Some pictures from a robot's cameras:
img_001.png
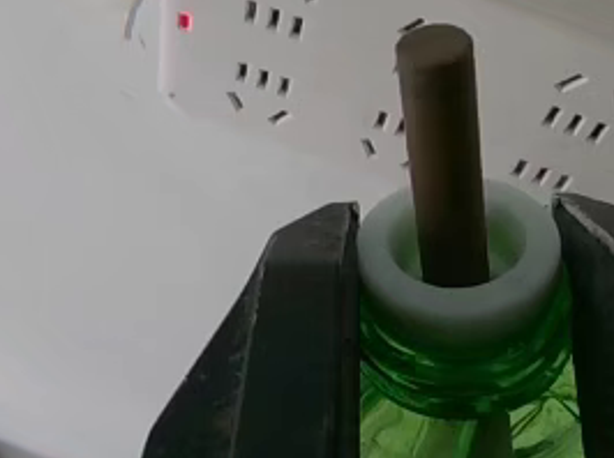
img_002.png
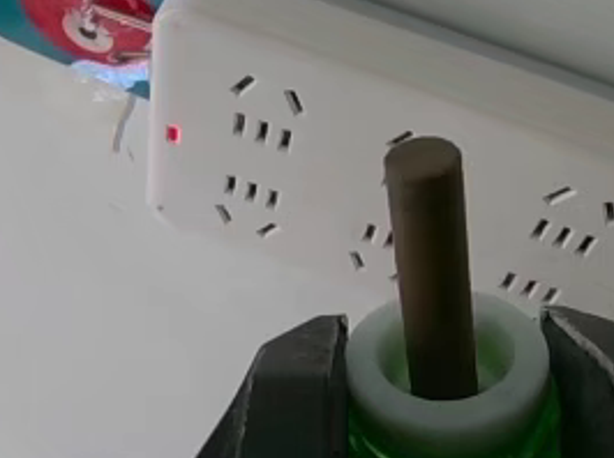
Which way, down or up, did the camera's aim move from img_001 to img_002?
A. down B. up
B. up
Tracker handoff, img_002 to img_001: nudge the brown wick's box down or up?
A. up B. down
A. up
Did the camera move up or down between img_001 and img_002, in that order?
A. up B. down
A. up
